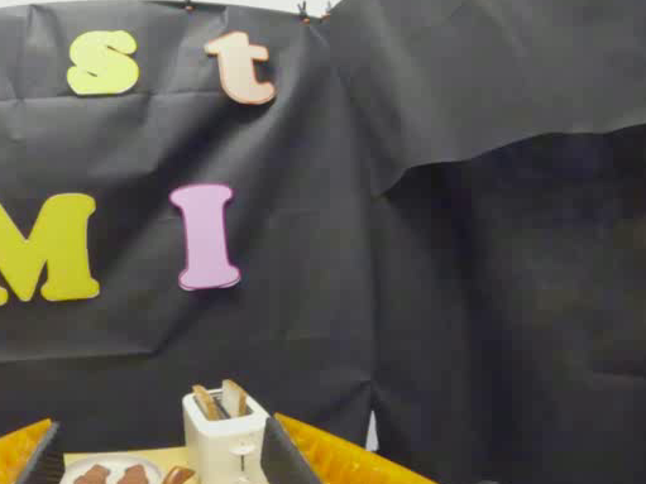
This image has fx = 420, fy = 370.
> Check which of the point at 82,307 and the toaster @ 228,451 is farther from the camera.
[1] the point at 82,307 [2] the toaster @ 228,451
[1]
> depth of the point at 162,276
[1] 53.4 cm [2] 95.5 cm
[2]
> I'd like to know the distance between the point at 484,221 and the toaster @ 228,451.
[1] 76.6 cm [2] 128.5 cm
[1]
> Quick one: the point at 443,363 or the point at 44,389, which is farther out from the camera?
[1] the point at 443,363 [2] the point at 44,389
[1]
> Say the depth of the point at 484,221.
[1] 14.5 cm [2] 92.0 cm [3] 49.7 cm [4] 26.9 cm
[2]
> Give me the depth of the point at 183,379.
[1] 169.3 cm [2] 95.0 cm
[2]
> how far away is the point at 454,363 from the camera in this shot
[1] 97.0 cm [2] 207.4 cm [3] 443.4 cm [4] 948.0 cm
[1]
